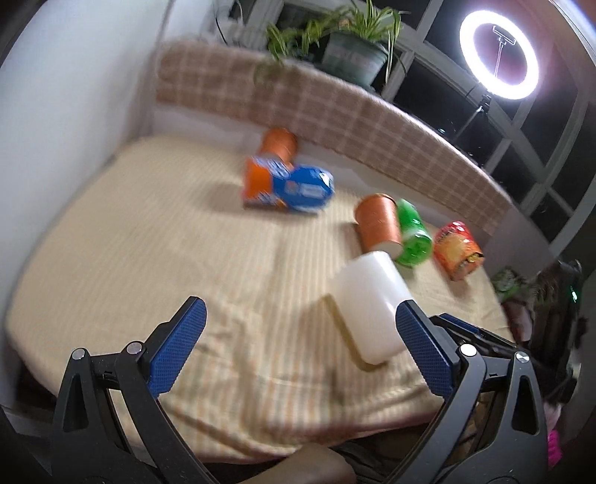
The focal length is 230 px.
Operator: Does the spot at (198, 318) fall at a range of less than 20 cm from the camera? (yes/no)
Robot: Yes
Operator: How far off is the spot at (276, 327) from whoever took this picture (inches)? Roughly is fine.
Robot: It's 8 in away.
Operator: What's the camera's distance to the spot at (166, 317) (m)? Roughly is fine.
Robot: I'd estimate 0.16 m.
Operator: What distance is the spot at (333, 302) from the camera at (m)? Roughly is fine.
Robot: Estimated at 0.24 m.
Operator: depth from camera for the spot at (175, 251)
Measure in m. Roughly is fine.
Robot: Roughly 0.21 m from the viewpoint.
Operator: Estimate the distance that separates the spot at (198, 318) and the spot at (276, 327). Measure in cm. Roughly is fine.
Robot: The distance is about 11 cm.
